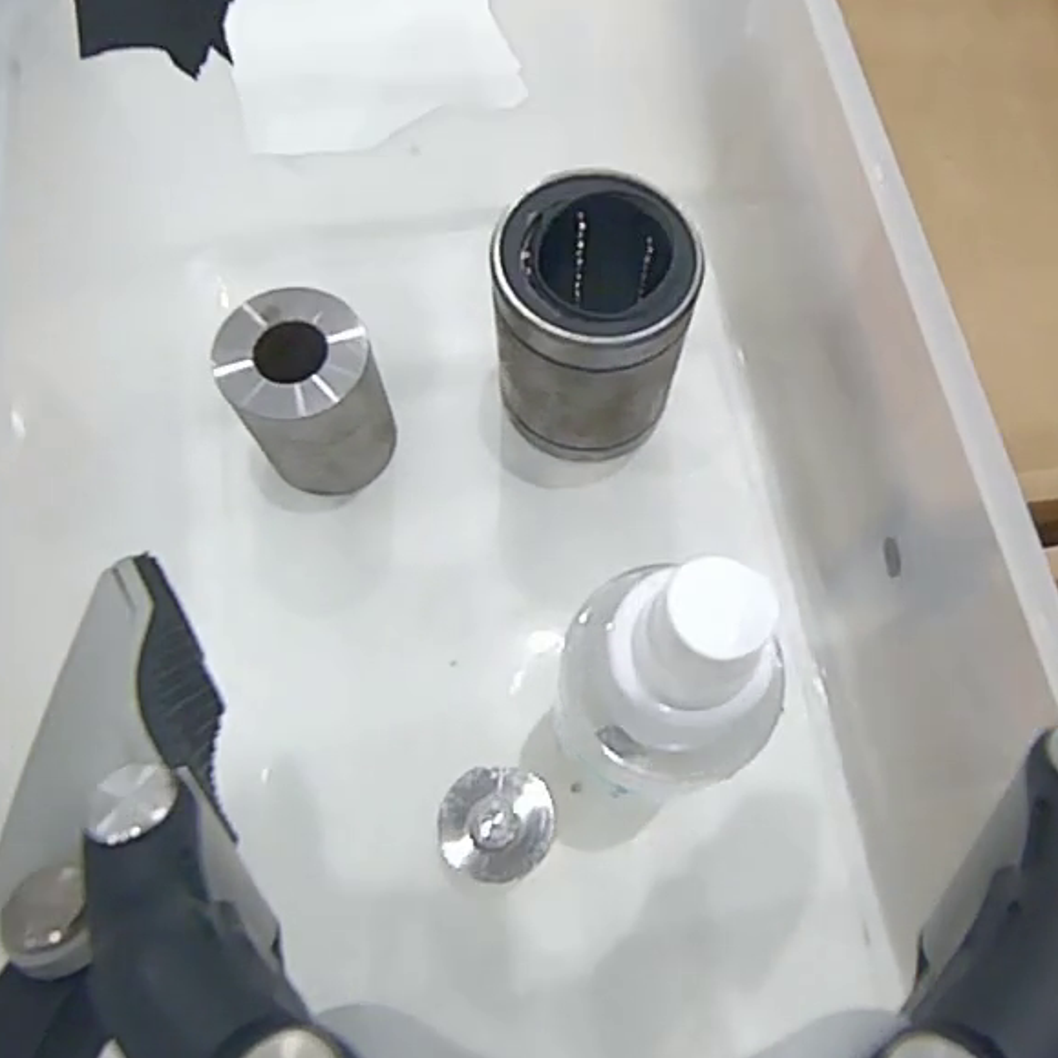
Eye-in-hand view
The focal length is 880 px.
How far should the jaws open to grab the large cylinder?
=> About 4.7 centimetres
How long is the large cylinder?
=> About 8.1 centimetres
If I drew a straight line from the bin @ x=929, y=337 to the large cylinder @ x=596, y=322, how long would it be?
=> About 7.5 centimetres
